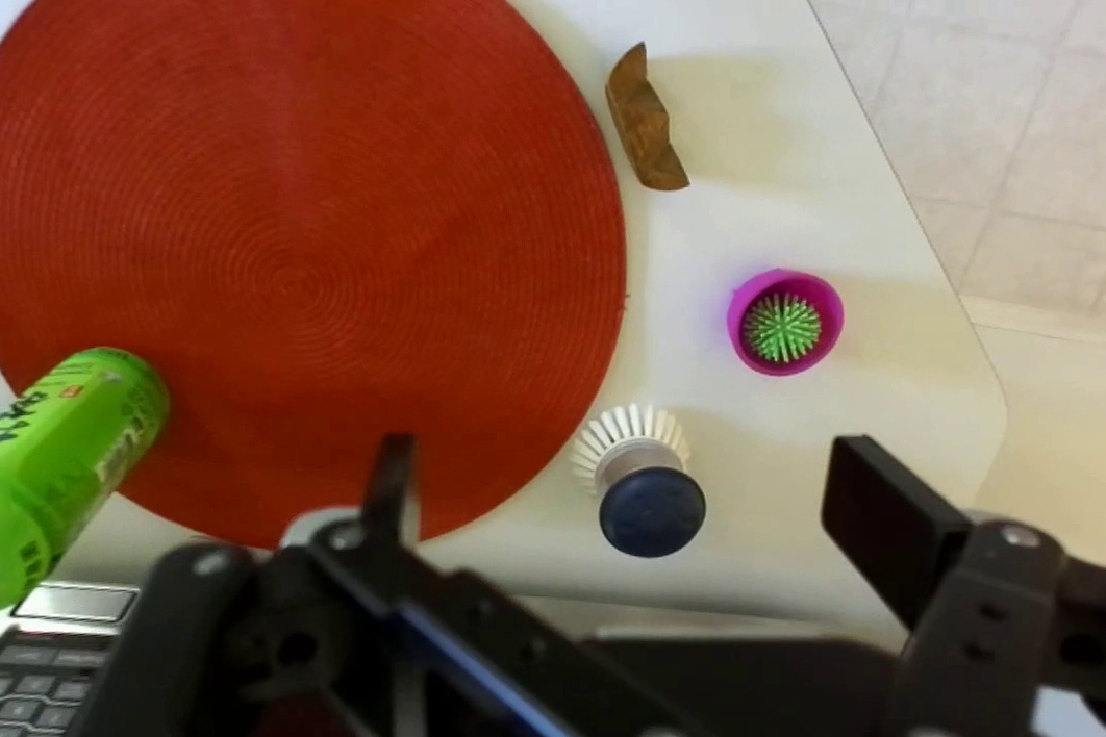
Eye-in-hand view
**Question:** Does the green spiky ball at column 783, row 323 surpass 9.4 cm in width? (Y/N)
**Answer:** N

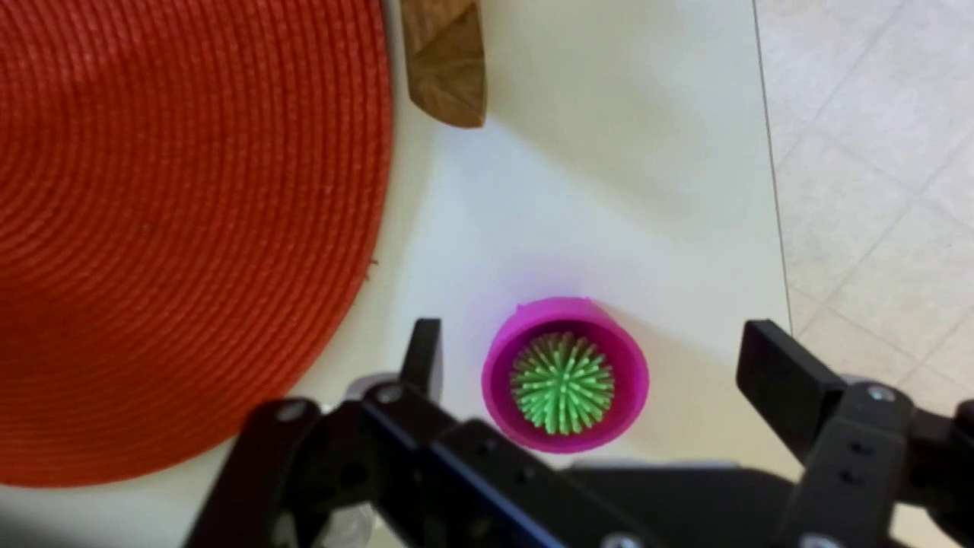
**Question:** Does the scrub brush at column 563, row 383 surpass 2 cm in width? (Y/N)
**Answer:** Y

